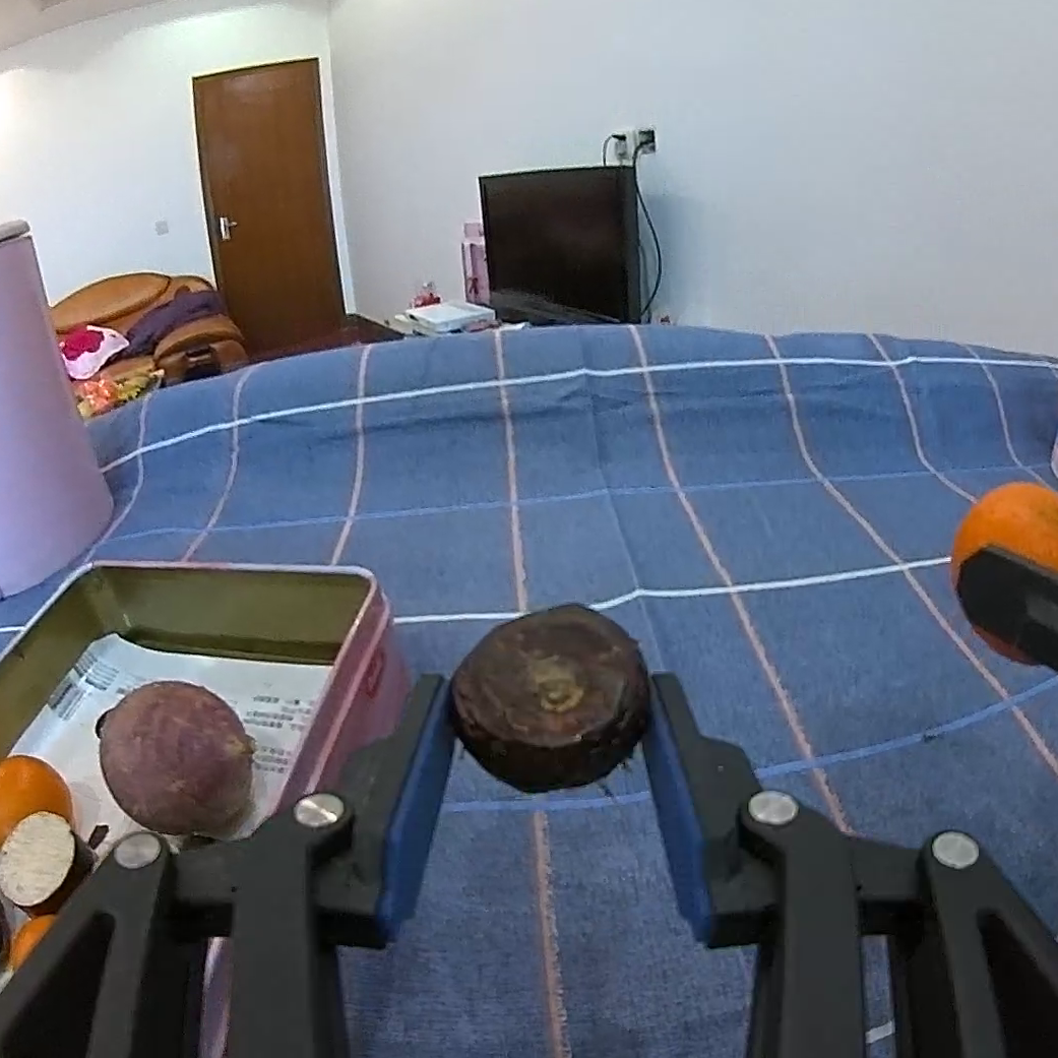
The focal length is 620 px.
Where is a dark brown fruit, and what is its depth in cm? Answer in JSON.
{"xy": [550, 699], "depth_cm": 10.5}
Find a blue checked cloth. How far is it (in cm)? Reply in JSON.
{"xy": [758, 502], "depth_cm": 31.7}
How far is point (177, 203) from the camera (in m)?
3.051
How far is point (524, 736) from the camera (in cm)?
10.0
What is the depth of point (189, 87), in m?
2.721
